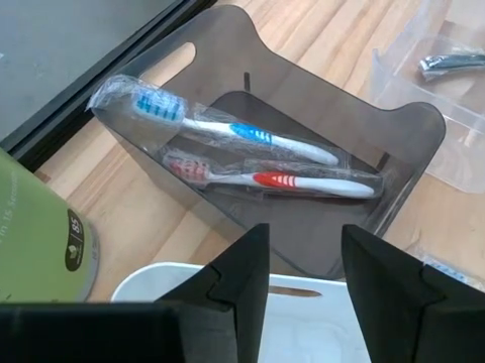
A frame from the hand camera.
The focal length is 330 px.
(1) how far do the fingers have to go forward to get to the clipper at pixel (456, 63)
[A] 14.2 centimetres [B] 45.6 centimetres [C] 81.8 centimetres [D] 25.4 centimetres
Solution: D
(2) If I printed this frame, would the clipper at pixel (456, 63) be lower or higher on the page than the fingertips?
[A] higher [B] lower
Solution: A
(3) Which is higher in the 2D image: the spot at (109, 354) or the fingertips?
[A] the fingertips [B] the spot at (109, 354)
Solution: A
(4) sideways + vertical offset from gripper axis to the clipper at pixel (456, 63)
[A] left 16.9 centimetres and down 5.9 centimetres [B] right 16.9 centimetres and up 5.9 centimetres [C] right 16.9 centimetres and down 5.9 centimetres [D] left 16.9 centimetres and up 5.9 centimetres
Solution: B
